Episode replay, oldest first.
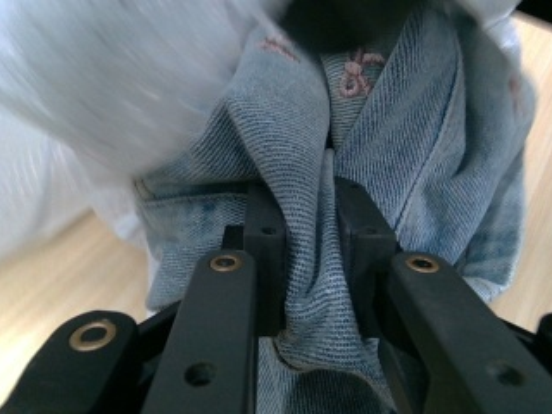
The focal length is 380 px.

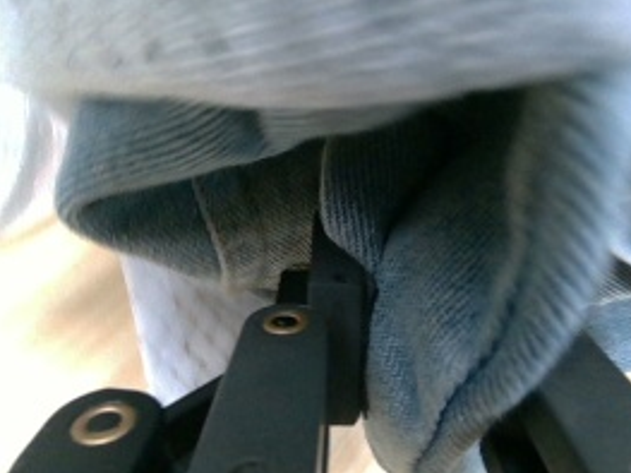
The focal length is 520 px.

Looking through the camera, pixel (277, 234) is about 0.093 metres away.
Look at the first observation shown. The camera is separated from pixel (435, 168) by 0.107 metres.
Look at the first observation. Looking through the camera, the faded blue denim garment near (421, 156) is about 0.105 metres away.
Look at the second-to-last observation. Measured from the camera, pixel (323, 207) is 0.095 metres away.
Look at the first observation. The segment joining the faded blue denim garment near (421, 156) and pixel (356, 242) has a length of 0.041 metres.
